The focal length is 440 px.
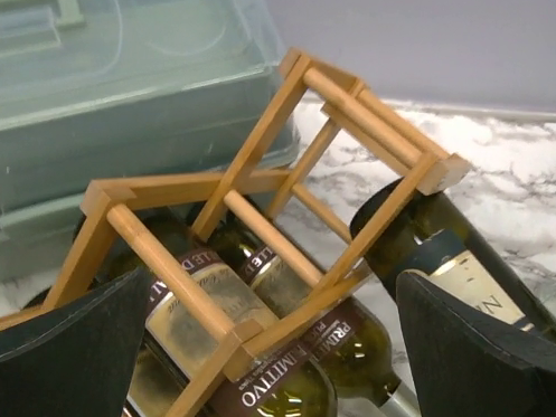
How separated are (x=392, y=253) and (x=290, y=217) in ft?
0.757

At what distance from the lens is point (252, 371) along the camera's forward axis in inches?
9.65

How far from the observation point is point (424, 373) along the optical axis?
0.375ft

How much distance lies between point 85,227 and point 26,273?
252 millimetres

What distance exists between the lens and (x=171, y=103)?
33.0 cm

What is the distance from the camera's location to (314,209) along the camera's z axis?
0.409 metres

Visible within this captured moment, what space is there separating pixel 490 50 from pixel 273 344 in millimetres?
477

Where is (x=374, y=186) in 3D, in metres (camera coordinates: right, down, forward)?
(0.116, -0.027, 0.528)

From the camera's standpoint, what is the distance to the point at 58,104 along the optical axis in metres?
0.309

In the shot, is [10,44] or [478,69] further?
[478,69]

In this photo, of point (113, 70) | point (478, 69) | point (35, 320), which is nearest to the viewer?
point (35, 320)

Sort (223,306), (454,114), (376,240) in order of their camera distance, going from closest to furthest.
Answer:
(223,306) → (376,240) → (454,114)

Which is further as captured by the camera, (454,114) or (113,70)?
(454,114)

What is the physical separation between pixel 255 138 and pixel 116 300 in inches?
8.15

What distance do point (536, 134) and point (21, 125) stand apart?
0.588m

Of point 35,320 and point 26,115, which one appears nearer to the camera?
point 35,320

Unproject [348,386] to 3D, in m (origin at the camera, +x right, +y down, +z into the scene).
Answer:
(0.054, 0.135, 0.326)

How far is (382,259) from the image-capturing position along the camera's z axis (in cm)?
28.8

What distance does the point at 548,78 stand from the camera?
1.817 ft

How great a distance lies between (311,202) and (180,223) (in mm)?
143

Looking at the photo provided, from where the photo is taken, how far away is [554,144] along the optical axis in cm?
56.7

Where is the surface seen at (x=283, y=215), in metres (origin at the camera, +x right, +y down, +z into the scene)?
(0.007, 0.008, 0.506)

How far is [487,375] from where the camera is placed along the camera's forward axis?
0.077 m
